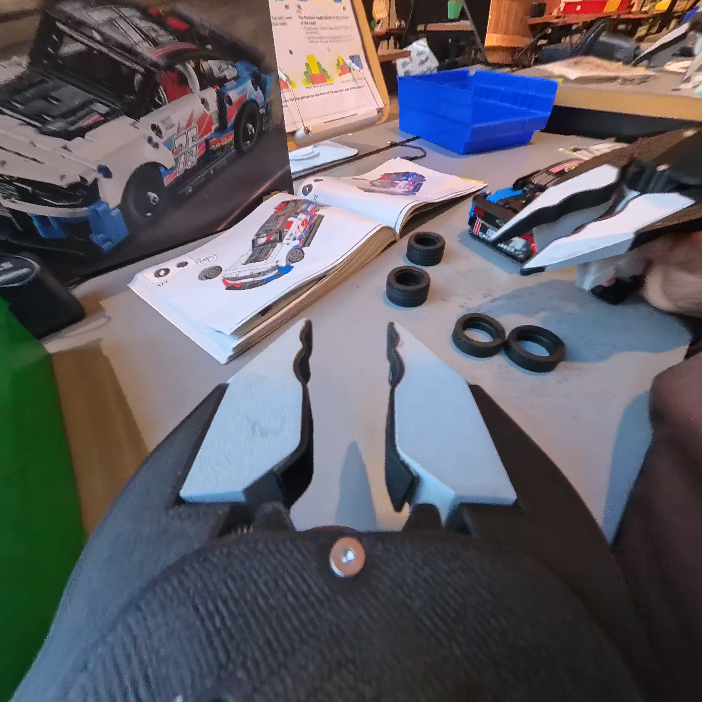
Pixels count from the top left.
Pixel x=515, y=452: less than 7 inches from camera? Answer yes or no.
Yes.
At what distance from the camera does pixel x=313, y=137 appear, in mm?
Close to 498 millimeters.
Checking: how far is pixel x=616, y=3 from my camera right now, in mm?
Maybe 3586 millimeters.
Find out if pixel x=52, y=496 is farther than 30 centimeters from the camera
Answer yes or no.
No.
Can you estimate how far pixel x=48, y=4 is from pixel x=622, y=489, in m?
0.542 meters
